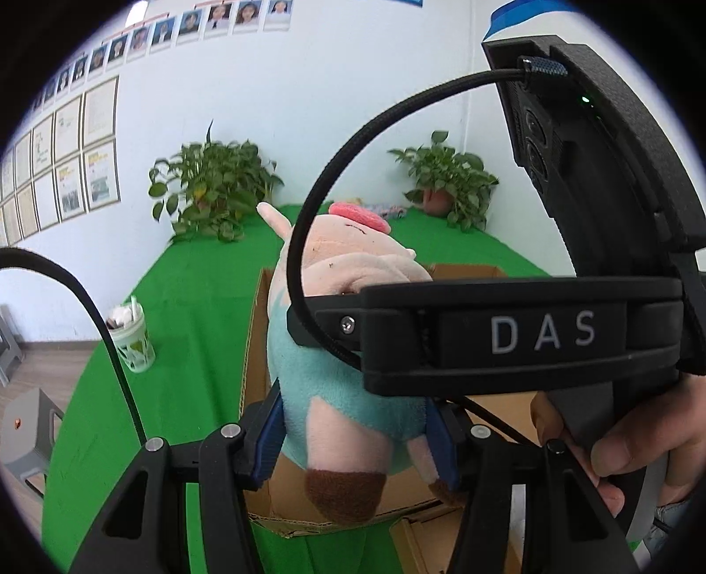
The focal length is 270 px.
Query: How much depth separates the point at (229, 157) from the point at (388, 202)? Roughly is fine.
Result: 41 centimeters.
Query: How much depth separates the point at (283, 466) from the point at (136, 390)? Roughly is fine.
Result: 4 centimeters.
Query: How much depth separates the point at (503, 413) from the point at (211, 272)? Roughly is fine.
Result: 22 centimeters.
